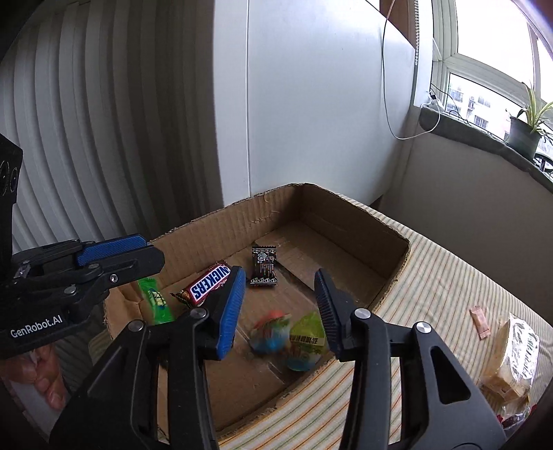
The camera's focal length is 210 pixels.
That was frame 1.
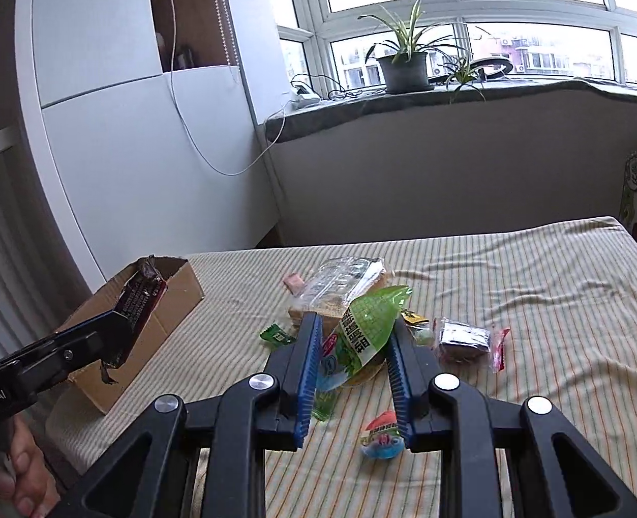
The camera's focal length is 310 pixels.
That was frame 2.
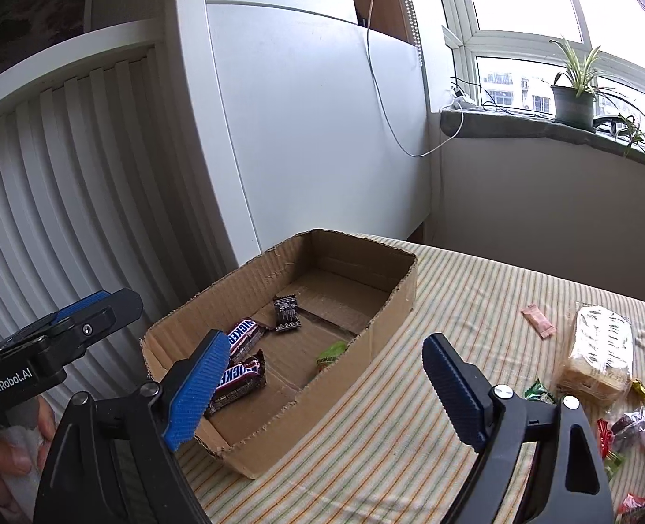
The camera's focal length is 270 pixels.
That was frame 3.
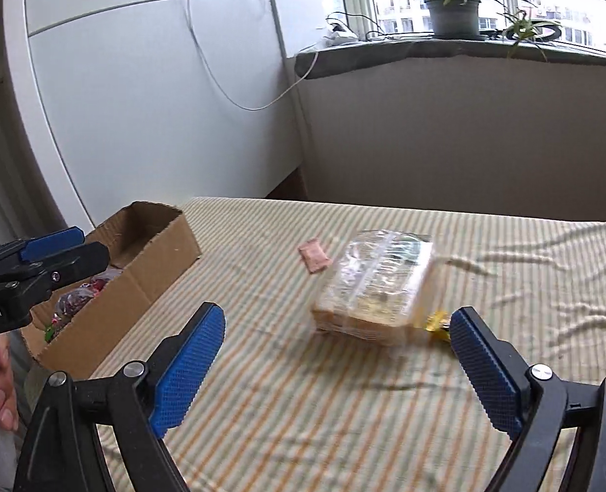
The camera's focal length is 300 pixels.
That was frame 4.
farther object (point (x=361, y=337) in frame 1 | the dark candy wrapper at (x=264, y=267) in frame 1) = The dark candy wrapper at (x=264, y=267) in frame 1.
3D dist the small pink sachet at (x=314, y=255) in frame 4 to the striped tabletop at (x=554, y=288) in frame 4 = 0.248 meters.
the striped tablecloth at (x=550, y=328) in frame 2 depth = 0.241 meters.
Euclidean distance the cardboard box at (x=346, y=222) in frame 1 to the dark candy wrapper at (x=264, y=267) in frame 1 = 0.109 meters.
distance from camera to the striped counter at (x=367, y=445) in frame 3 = 0.171 meters.
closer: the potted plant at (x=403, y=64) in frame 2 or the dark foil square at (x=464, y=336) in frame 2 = The dark foil square.
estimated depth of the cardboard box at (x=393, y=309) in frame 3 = 0.234 meters.
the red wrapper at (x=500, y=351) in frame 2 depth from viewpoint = 0.228 meters.
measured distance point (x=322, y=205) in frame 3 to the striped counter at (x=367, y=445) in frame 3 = 0.332 meters.
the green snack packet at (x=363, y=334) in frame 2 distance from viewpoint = 0.105 meters.
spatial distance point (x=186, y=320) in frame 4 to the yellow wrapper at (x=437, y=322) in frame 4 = 0.237 meters.
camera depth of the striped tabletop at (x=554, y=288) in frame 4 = 0.203 meters.
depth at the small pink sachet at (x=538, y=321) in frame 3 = 0.223 meters.
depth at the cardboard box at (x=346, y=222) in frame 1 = 0.246 meters.
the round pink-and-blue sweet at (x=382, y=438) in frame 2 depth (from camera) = 0.196 meters.
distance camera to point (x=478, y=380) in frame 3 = 0.074 meters.
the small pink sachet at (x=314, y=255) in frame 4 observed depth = 0.324 meters.
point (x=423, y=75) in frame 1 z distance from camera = 0.501 meters.
